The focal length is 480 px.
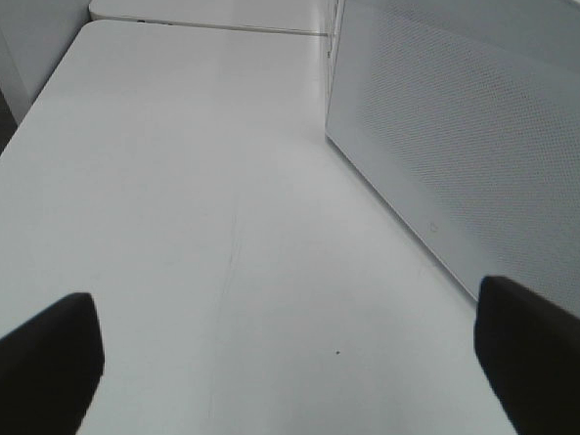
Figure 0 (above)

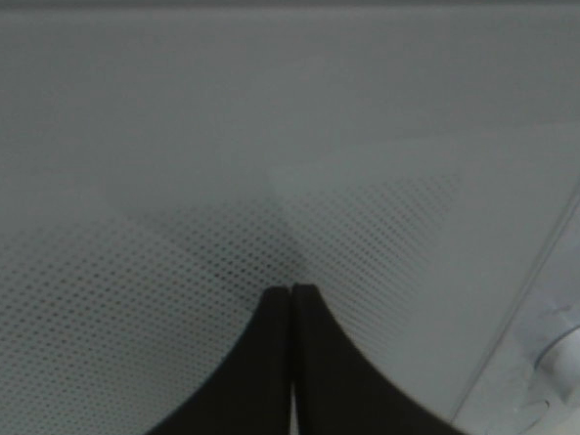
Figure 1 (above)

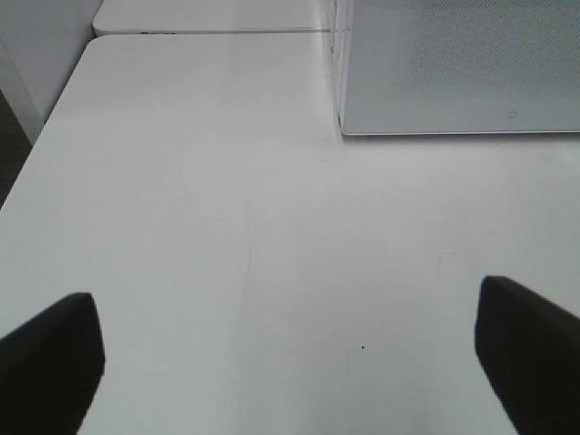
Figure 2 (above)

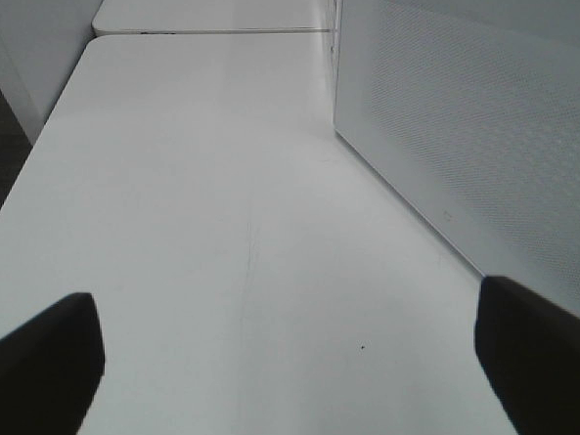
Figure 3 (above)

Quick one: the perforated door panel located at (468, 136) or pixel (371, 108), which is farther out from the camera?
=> pixel (371, 108)
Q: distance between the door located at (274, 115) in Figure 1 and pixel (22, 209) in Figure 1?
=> ~2.0 inches
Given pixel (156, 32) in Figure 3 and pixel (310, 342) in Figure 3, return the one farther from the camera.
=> pixel (156, 32) in Figure 3
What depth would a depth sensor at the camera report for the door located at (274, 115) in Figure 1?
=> ~4.0 inches
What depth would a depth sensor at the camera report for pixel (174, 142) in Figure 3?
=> ~21.3 inches
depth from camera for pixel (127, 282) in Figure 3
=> ~16.6 inches
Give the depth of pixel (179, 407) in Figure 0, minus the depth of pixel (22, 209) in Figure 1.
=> 9.4 inches
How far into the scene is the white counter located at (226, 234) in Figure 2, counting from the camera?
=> ~17.8 inches
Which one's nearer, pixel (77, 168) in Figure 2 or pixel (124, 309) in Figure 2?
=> pixel (124, 309) in Figure 2
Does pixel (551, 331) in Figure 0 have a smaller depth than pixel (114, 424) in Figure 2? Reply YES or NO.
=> YES
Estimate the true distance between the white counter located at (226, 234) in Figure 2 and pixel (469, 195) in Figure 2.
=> ~9.4 inches
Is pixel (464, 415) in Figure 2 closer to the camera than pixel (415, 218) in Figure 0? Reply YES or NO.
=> YES
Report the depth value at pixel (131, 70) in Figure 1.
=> ~3.4 inches
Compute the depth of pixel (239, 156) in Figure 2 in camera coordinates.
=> ~20.5 inches
